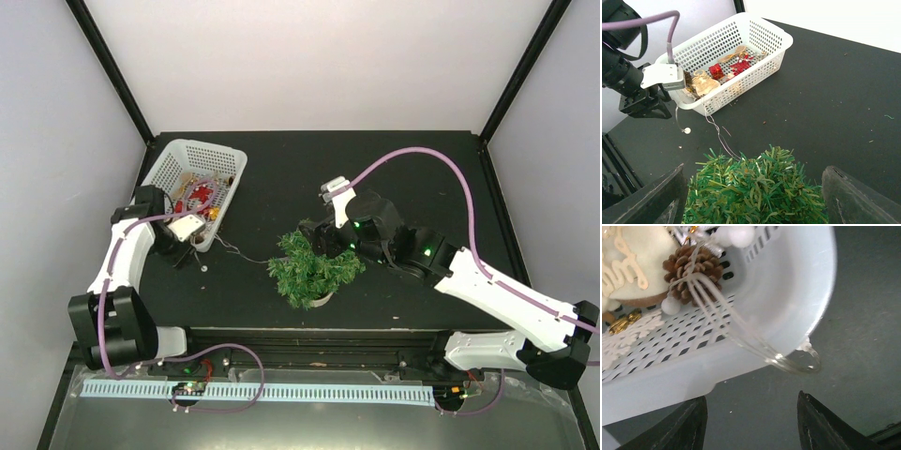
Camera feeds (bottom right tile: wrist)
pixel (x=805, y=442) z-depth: 81 mm
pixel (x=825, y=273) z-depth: 64 mm
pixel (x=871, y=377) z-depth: 186 mm
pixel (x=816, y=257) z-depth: 65 mm
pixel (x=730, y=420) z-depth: 211 mm
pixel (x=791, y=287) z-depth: 71 mm
